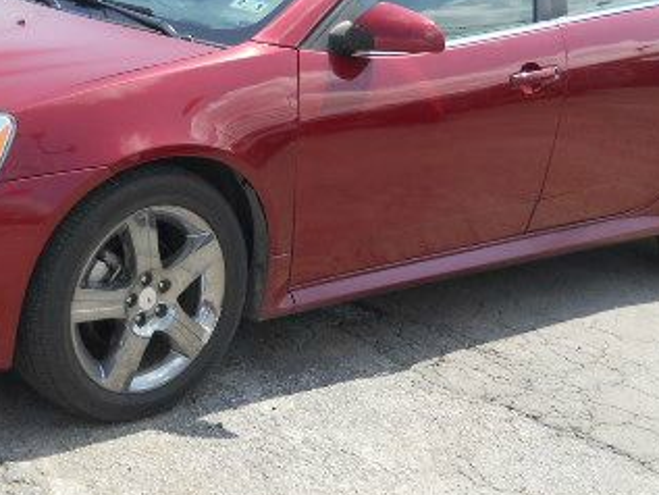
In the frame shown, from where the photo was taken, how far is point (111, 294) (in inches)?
163

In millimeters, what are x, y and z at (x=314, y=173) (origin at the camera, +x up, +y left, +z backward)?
(216, 43, -4550)

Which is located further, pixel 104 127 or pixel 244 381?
pixel 244 381

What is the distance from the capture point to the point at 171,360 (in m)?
4.37

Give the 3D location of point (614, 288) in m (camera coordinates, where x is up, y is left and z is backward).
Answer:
(-0.15, -1.10, -6.15)

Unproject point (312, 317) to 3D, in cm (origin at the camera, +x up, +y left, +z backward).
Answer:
(-24, 6, -534)

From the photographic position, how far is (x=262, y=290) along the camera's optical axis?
4.56 meters

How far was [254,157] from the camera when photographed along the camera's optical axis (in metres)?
4.36

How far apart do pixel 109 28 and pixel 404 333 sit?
1.53 m

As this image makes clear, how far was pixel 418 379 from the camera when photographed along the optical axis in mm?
4916

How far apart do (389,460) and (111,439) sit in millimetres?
761

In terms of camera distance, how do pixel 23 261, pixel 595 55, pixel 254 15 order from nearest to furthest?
pixel 23 261 < pixel 254 15 < pixel 595 55

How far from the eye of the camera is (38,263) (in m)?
3.95

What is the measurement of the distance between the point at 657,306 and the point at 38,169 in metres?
2.91

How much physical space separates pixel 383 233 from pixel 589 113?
102cm

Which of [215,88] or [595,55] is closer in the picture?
[215,88]

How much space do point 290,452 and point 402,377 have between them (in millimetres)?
750

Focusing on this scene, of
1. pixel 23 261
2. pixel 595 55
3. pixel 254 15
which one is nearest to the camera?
pixel 23 261

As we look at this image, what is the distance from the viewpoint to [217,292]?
4.40m

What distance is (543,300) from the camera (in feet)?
19.3

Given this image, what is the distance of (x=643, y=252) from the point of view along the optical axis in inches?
262

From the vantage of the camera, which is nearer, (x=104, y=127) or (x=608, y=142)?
(x=104, y=127)

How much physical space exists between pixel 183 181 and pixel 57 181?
1.38ft
